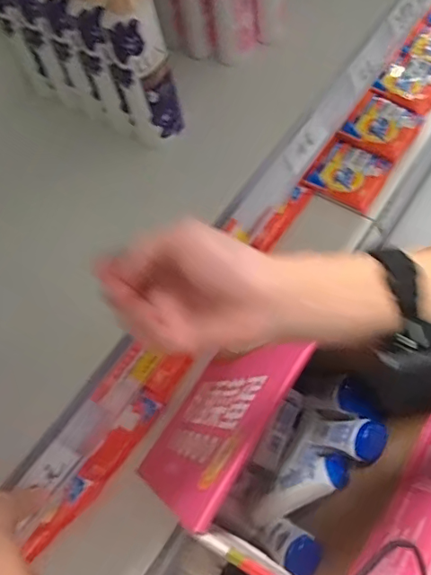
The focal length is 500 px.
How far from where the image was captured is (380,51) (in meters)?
0.622

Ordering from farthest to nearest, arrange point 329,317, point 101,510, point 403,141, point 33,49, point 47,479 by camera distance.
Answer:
point 403,141 → point 101,510 → point 33,49 → point 47,479 → point 329,317

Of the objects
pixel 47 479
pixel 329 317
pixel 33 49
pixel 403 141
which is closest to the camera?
pixel 329 317

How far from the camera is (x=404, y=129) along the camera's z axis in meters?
1.204

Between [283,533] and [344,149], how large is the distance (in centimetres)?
87.1

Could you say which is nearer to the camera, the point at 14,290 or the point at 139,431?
the point at 14,290

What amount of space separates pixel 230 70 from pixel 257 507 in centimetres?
61.3

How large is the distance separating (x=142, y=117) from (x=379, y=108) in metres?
0.900

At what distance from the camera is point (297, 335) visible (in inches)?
12.50

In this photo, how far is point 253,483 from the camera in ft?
2.588

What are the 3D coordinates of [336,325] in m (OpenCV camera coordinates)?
(0.077, 0.024, 0.314)

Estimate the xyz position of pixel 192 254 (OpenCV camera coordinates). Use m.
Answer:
(-0.014, -0.021, 0.322)

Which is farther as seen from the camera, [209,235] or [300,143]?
[300,143]

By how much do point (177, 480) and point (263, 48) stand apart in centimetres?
52.9

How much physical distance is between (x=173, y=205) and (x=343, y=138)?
0.727 m

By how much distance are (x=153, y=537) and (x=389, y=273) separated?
732mm

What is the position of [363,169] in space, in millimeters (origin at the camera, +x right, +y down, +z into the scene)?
(354, -283, 1179)

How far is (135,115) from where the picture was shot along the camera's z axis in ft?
1.744

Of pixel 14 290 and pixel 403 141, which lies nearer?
pixel 14 290

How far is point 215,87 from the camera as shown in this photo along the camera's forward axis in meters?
0.620

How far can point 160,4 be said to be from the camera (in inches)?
23.53

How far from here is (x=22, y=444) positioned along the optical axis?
54.0cm

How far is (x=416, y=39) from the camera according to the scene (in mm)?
1362
